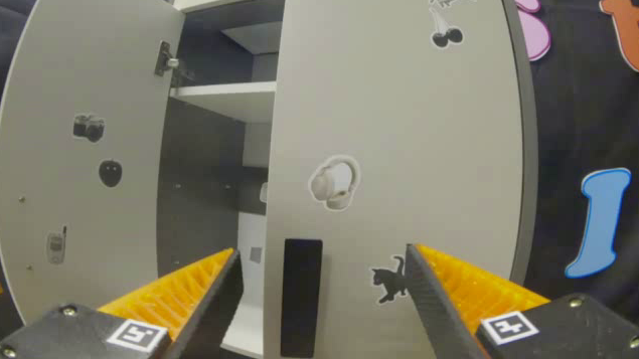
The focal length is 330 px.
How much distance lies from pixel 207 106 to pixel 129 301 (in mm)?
510

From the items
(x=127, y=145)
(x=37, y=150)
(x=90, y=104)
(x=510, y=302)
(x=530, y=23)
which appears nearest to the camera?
(x=510, y=302)

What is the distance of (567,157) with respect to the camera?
1.978 feet

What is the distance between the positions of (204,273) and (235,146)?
61.7 cm

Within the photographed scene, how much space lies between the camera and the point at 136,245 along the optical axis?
42.5 centimetres

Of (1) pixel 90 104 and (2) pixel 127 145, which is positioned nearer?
(1) pixel 90 104

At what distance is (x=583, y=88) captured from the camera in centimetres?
56.3

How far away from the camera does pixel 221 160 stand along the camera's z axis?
26.12 inches

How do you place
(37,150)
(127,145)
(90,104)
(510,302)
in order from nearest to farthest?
1. (510,302)
2. (37,150)
3. (90,104)
4. (127,145)

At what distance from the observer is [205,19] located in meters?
0.466

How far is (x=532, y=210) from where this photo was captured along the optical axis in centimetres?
29.1

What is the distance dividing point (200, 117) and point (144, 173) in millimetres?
185

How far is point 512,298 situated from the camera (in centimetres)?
9.6

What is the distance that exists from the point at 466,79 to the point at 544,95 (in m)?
0.512

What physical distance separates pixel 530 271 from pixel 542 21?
70.6 centimetres

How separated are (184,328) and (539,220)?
791mm

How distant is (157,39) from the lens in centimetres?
39.7

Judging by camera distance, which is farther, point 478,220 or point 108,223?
point 108,223

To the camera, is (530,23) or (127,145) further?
(530,23)

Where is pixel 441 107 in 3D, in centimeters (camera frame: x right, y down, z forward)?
(11.6, -7.4, 28.3)

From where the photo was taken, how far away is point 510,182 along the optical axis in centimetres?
29.2

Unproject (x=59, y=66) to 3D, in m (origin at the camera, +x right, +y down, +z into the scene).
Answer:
(-0.293, -0.123, 0.255)

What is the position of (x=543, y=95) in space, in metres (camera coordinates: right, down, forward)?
(0.531, -0.195, 0.606)
